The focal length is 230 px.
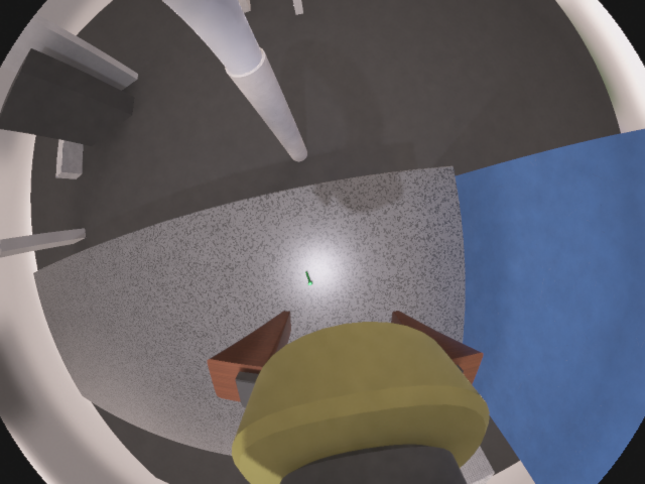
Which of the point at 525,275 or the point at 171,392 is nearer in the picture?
the point at 525,275

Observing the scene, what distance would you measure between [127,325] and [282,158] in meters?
1.05

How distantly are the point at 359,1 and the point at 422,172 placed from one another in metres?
1.75

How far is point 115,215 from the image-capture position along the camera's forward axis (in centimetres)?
125.7

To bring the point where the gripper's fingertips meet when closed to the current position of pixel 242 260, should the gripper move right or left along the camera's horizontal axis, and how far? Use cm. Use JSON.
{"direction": "left", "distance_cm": 16.6}

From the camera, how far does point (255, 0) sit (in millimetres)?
1006

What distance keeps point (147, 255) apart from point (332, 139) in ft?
3.38

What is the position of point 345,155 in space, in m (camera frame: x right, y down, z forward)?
(0.120, -0.457, 1.147)

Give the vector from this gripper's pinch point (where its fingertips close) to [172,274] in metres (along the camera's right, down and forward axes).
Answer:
(-0.346, 0.021, 0.288)

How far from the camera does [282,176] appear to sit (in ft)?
3.86

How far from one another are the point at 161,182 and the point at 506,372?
194.8 cm

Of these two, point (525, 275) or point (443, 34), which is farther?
point (443, 34)

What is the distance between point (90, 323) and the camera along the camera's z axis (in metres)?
0.48

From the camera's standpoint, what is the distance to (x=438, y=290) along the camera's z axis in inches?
15.98

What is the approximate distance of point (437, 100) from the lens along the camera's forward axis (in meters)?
1.07

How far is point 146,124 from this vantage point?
1.16 meters

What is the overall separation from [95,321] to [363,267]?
89.5 centimetres

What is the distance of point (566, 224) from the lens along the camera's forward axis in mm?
253

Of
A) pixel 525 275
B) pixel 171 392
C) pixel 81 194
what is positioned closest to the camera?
pixel 525 275

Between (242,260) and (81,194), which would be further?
(81,194)

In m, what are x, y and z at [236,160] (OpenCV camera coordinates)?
(-0.488, -0.460, 1.175)

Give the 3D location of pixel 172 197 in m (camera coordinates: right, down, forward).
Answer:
(-0.952, -0.285, 1.217)

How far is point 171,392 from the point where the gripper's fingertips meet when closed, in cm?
71.1

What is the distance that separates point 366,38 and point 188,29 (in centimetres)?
144.5

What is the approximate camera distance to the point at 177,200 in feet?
4.00

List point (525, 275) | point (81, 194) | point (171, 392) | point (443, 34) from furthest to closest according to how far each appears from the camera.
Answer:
point (81, 194) → point (443, 34) → point (171, 392) → point (525, 275)

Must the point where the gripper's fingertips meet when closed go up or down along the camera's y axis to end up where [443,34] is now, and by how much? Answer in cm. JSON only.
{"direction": "up", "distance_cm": 154.8}
